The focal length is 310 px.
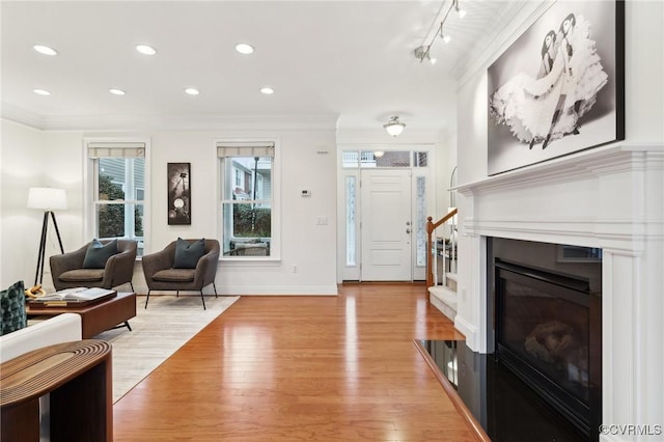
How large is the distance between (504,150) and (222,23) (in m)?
2.32

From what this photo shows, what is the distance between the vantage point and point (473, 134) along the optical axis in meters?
2.75

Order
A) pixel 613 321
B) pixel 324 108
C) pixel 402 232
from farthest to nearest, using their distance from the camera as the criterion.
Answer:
pixel 402 232 → pixel 324 108 → pixel 613 321

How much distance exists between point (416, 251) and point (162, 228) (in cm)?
419

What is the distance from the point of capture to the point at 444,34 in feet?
8.46

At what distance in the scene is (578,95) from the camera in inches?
59.9

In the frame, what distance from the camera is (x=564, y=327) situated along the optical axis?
1744mm

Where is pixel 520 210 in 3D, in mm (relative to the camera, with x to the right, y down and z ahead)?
(1202, -70, 2002)

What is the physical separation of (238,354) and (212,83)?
288 cm

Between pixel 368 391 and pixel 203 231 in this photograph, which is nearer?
pixel 368 391

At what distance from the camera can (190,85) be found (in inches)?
142

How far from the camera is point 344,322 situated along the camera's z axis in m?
3.46

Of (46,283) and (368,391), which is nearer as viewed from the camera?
(368,391)

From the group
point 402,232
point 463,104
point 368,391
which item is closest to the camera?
point 368,391

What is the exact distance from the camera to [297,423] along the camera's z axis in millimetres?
1731

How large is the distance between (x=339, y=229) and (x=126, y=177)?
11.6 feet

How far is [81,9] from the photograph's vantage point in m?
2.29

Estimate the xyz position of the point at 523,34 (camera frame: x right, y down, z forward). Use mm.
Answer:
(1225, -1191, 2006)

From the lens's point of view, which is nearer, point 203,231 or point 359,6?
point 359,6

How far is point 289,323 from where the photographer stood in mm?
3422

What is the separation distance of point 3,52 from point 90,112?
1.74 m

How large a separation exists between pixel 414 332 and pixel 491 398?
122cm

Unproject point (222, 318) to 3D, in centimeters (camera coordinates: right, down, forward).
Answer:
(-126, 112, 361)
